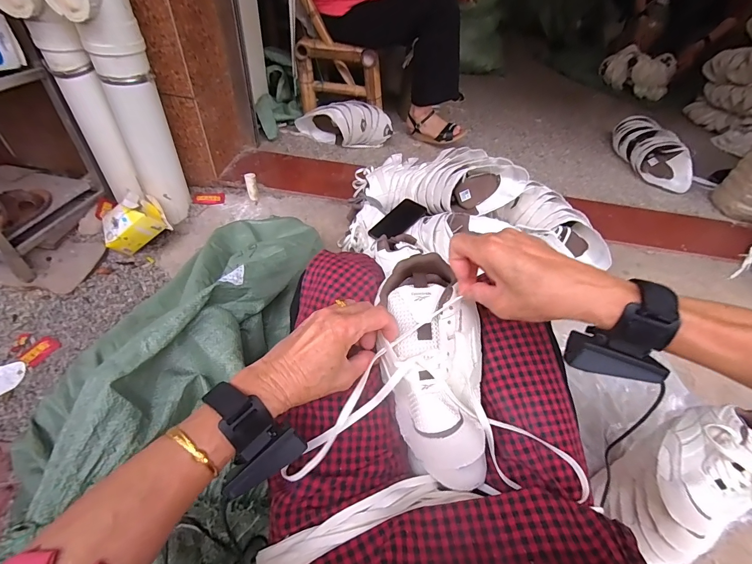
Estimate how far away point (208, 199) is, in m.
1.11
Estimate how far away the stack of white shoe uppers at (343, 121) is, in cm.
129.2
